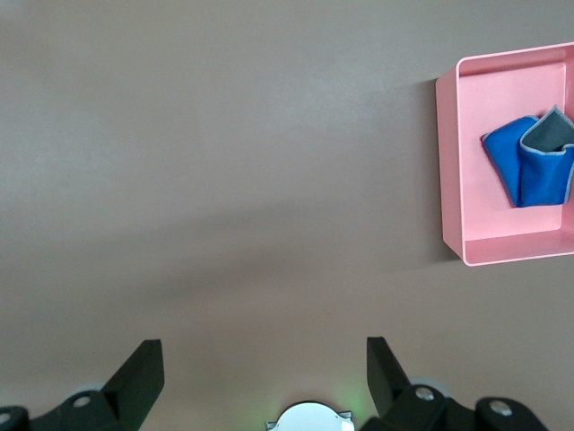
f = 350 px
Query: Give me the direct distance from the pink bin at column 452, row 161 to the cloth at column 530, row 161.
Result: 138 mm
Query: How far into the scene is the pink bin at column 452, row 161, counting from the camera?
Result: 562 mm
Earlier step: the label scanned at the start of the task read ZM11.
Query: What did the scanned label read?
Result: ZM11
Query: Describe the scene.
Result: A camera looks down at a plain grey surface with a container and a folded piece of fabric inside it at the right. Black gripper parts and a rounded white object show along the bottom edge.
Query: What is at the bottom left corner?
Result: It is a black gripper finger with round metal screws.
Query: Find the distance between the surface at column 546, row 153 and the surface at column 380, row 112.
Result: 273 mm
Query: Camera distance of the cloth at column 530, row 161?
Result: 574 mm
